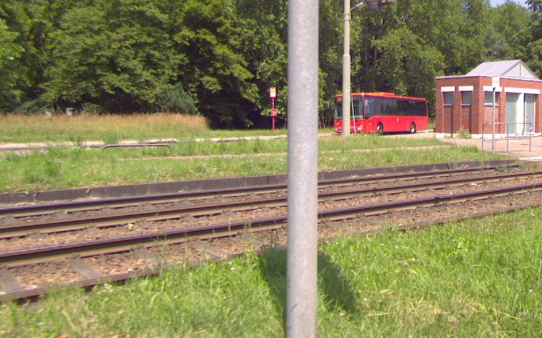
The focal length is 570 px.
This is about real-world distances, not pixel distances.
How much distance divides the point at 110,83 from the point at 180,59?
543 cm

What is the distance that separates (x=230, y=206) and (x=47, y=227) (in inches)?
101

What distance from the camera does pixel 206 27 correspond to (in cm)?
4571

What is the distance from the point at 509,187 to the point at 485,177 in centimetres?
201

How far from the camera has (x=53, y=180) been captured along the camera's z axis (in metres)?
10.0

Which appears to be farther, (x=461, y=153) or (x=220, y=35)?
(x=220, y=35)

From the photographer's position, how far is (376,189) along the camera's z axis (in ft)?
35.2

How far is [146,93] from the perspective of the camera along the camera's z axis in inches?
1650

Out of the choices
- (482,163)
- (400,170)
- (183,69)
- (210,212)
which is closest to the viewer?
(210,212)

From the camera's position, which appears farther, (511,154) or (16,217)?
(511,154)

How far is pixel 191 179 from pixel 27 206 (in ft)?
9.97

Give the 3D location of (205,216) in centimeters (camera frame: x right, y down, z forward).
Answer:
(-90, 63, 832)

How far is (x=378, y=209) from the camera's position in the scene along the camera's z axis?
8625 millimetres

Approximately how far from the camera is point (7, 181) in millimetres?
9947

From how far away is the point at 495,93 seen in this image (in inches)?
1187

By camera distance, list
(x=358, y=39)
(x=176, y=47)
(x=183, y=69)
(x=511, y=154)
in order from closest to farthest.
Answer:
(x=511, y=154), (x=176, y=47), (x=183, y=69), (x=358, y=39)

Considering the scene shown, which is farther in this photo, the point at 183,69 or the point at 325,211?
the point at 183,69

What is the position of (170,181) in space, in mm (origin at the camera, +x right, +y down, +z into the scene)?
(-1817, 201, 10910)

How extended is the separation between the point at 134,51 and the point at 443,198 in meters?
38.5

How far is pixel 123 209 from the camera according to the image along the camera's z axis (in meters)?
8.13

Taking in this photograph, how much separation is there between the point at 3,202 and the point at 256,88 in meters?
38.6

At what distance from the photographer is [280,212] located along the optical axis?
25.2ft

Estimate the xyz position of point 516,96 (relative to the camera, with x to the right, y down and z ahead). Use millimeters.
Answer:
(14071, -3983, 31025)
